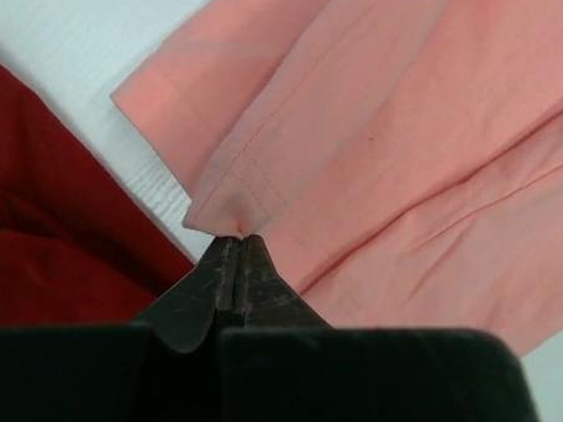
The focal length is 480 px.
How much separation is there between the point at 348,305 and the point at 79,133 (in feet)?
0.487

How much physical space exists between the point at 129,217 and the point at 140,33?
0.083m

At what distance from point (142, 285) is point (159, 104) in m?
0.082

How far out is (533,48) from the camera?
8.29 inches

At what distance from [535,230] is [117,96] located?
196mm

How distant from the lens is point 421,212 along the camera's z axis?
0.737 ft

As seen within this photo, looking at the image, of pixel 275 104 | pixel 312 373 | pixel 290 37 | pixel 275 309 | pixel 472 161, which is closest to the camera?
pixel 312 373

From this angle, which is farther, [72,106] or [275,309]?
[72,106]

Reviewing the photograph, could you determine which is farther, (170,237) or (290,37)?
(170,237)

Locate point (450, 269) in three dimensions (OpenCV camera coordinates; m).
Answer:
(0.079, 0.027, 0.230)

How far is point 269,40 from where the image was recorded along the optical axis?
20.1 cm

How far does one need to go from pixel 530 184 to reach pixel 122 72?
0.191 m

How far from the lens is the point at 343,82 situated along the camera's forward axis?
0.590 feet

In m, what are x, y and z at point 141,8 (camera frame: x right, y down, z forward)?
(-0.062, -0.089, 0.205)

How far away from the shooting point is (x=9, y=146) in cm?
20.2

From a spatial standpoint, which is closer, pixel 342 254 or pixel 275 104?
pixel 275 104

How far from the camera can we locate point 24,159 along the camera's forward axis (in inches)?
8.12

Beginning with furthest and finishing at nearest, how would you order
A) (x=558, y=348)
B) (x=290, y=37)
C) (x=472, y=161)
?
(x=558, y=348), (x=472, y=161), (x=290, y=37)

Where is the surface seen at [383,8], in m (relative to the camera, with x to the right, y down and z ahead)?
(0.038, -0.076, 0.178)

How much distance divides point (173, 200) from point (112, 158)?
34mm

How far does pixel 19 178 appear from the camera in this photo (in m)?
0.207

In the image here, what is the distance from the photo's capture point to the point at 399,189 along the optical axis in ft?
0.742

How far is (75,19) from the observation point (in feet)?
0.673
